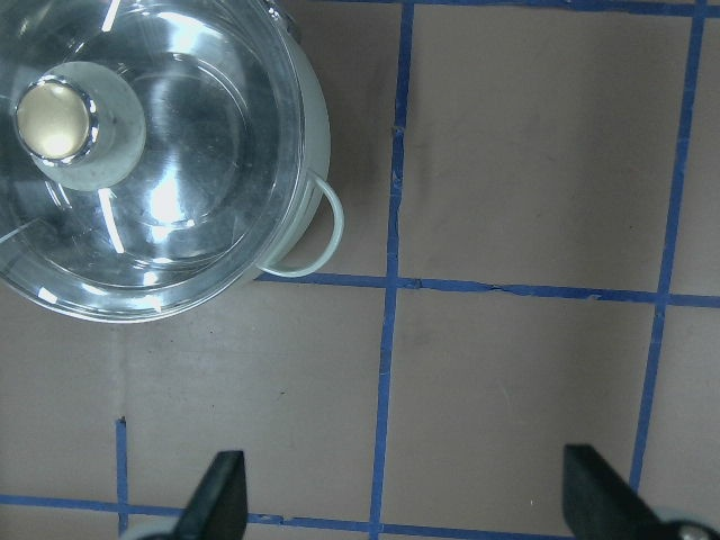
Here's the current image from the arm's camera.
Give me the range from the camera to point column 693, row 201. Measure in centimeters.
Roughly 43.9 cm.
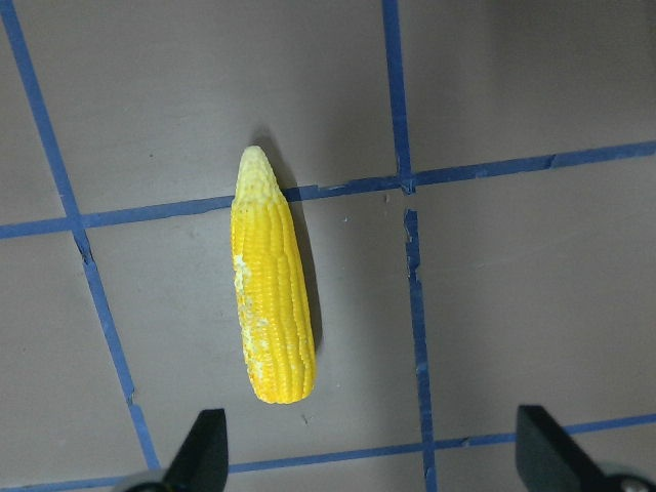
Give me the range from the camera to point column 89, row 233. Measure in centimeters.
Roughly 34.1 cm.
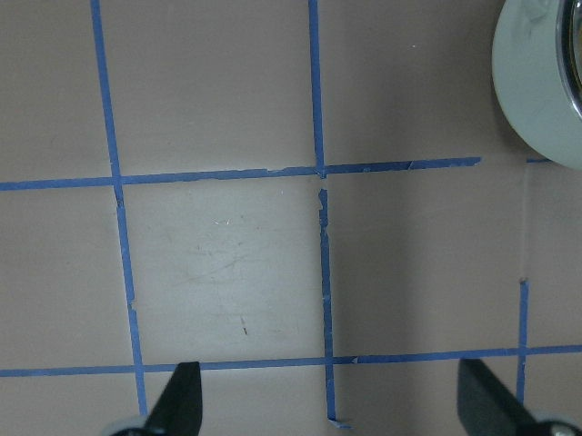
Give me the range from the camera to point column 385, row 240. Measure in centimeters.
Roughly 49.9 cm.
